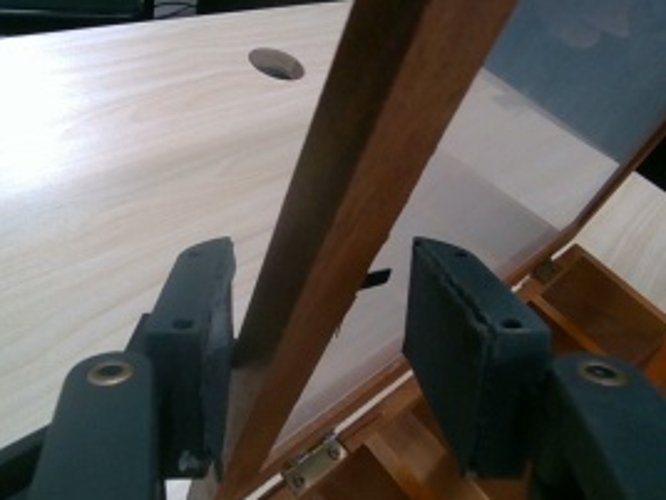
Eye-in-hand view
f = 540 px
| dist the spot at pixel (540, 409) to the brass hinge at (314, 461) | 11.8 cm. |
| dist the spot at pixel (495, 351) to the spot at pixel (259, 225) | 24.8 cm. |
| dist the spot at pixel (187, 138) to the spot at pixel (78, 165) | 7.5 cm. |
| dist the spot at pixel (249, 351) to the spot at pixel (498, 384) | 3.8 cm. |
